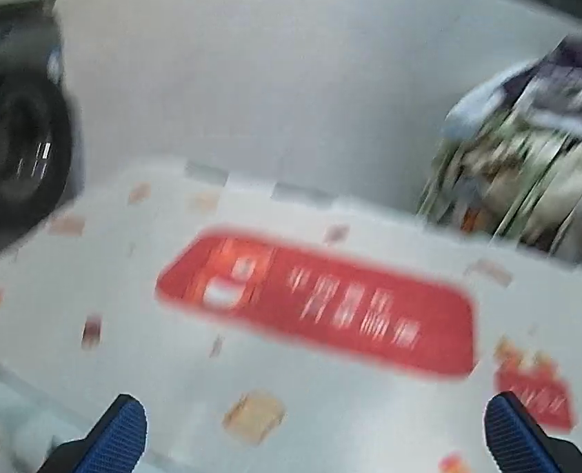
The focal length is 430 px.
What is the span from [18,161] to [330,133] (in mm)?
1016

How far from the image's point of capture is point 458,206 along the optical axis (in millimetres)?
1114

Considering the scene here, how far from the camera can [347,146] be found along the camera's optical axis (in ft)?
4.400

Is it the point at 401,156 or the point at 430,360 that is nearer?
the point at 430,360

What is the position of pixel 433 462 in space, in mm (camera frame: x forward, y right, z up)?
(311, 121, -191)

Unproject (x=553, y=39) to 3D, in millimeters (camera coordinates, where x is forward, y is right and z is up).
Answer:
(1066, 818, 660)

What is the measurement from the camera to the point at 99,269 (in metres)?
0.512

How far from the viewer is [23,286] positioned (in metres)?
0.467

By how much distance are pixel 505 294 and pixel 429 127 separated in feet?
2.862

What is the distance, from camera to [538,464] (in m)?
0.071

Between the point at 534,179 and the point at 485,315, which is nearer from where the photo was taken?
the point at 485,315

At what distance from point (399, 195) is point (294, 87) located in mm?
499

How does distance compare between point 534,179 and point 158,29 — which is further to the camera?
point 158,29

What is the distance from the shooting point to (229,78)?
49.66 inches

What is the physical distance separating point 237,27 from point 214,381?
1.117m

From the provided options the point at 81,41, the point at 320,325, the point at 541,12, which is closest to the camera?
the point at 320,325

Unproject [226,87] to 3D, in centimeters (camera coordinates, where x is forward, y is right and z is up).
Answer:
(127.8, -20.6, 47.1)

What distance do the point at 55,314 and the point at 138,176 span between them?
376 millimetres

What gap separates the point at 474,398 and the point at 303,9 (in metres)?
1.146

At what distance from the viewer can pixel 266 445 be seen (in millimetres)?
322

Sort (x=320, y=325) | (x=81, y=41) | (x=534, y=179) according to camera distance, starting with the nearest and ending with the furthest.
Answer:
(x=320, y=325) < (x=534, y=179) < (x=81, y=41)

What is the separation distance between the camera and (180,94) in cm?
129.6

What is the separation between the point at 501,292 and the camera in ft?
1.761
